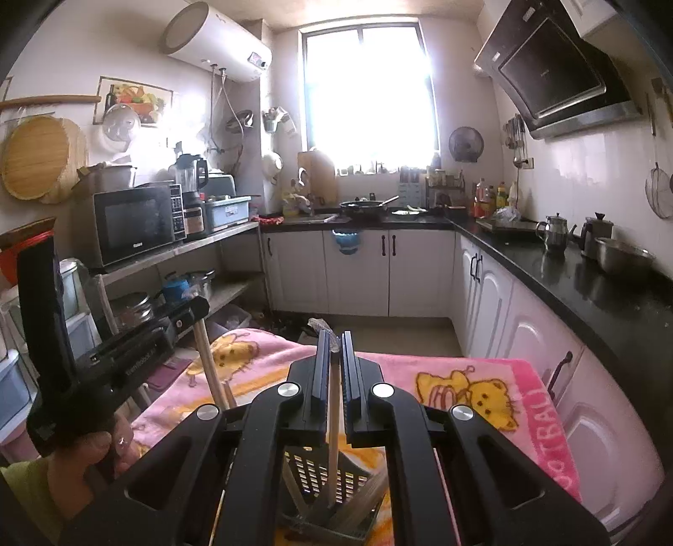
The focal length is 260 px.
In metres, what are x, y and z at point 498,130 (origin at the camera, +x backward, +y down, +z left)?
(-1.512, -1.171, -1.320)

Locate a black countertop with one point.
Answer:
(568, 286)

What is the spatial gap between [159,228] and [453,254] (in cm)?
156.0

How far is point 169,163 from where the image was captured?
4.049ft

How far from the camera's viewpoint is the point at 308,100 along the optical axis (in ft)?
6.351

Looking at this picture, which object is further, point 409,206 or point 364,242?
point 409,206

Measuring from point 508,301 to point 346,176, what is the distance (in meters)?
1.659

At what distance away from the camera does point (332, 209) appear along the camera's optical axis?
2025mm

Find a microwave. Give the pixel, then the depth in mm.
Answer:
(135, 223), 758 mm

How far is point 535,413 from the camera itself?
1.033 ft

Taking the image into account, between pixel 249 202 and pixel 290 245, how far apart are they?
0.420 m

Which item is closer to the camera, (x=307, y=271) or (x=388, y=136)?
(x=307, y=271)

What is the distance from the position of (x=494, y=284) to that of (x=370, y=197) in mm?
1317

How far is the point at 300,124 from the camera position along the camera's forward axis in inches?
75.49

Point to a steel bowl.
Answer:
[623, 252]

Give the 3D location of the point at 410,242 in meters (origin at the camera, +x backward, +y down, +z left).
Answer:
(-1.495, -0.202, -0.457)

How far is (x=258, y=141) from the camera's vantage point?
1.738 meters

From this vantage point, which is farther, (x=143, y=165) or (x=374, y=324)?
(x=374, y=324)

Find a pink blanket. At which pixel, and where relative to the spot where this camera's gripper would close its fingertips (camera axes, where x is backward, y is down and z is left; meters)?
[484,378], offset (-0.316, 0.179, -0.315)

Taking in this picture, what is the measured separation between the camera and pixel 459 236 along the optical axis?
4.427ft

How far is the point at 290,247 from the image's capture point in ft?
5.519
